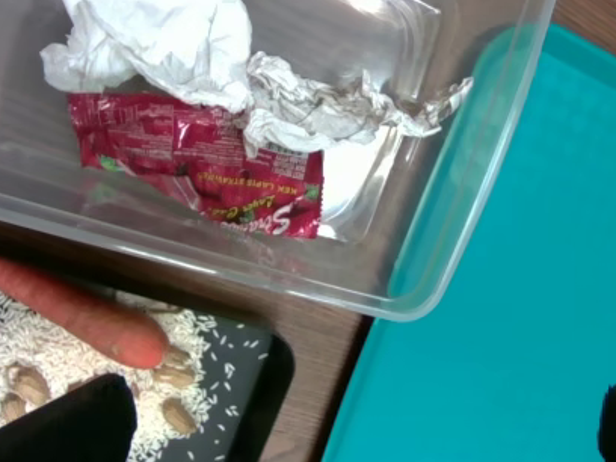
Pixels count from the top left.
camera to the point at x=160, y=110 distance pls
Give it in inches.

10.5 inches from the camera.

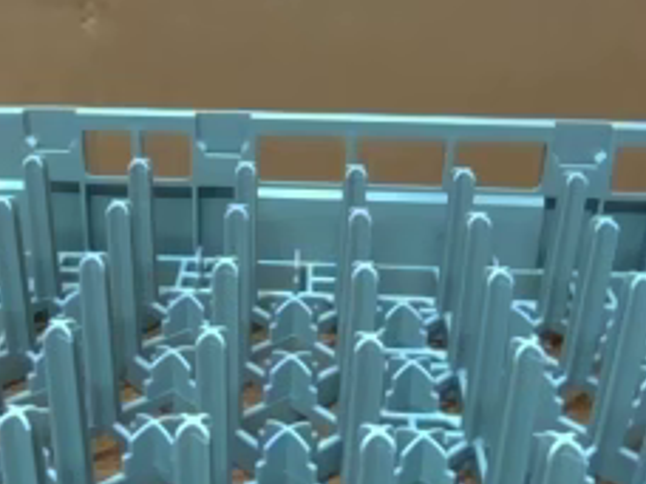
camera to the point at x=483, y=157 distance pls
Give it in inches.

20.2 inches from the camera.

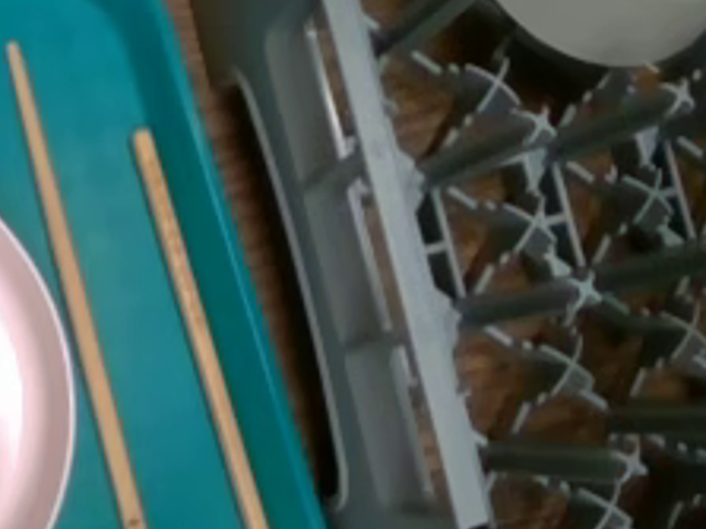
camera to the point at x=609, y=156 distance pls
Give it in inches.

16.4 inches from the camera.

